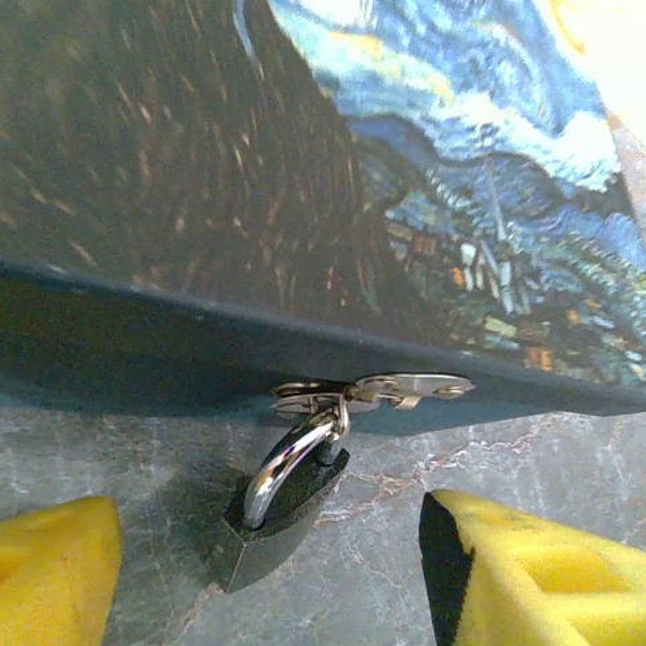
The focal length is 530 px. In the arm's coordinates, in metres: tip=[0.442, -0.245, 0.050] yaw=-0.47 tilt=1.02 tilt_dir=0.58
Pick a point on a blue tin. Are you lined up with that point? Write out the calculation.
Blue tin: pixel (241, 163)
Spot straight below the gripper: (242, 521)
Offset right in the picture ≈ -0.034 m
Offset up in the picture ≈ 0.036 m
Picture right, in the arm's axes = (cos(yaw), sin(yaw)) = (cos(-0.47), sin(-0.47)) = (0.892, -0.453)
Picture up, in the arm's axes = (-sin(yaw), cos(yaw)) = (0.453, 0.892)
Move = offset right × picture right + offset up × picture up = -0.034 × (0.892, -0.453) + 0.036 × (0.453, 0.892) = (-0.014, 0.048) m
New position = tip + move = (0.442, -0.245) + (-0.014, 0.048) = (0.428, -0.197) m
Distance to move = √((-0.014)² + 0.048²) = 0.050 m
Lined up (within 0.02 m)? 0.050 ≥ 0.02, so no
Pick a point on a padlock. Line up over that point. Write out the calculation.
Padlock: pixel (281, 518)
Spot straight below the gripper: (242, 521)
Offset right in the picture ≈ 0.008 m
Offset up in the picture ≈ 0.001 m
Picture right, in the arm's axes = (cos(yaw), sin(yaw)) = (cos(-0.47), sin(-0.47)) = (0.892, -0.453)
Picture up, in the arm's axes = (-sin(yaw), cos(yaw)) = (0.453, 0.892)
Move = offset right × picture right + offset up × picture up = 0.008 × (0.892, -0.453) + 0.001 × (0.453, 0.892) = (0.008, -0.003) m
New position = tip + move = (0.442, -0.245) + (0.008, -0.003) = (0.450, -0.248) m
Distance to move = √(0.008² + (-0.003)²) = 0.009 m
Lined up before the move (within 0.02 m)? 0.009 < 0.02, so yes
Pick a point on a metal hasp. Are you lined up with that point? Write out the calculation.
Metal hasp: pixel (376, 393)
Spot straight below the gripper: (242, 521)
Offset right in the picture ≈ 0.003 m
Offset up in the picture ≈ 0.018 m
Picture right, in the arm's axes = (cos(yaw), sin(yaw)) = (cos(-0.47), sin(-0.47)) = (0.892, -0.453)
Picture up, in the arm's axes = (-sin(yaw), cos(yaw)) = (0.453, 0.892)
Move = offset right × picture right + offset up × picture up = 0.003 × (0.892, -0.453) + 0.018 × (0.453, 0.892) = (0.011, 0.015) m
New position = tip + move = (0.442, -0.245) + (0.011, 0.015) = (0.453, -0.230) m
Distance to move = √(0.011² + 0.015²) = 0.019 m
Lined up (within 0.02 m)? 0.019 < 0.02, so yes
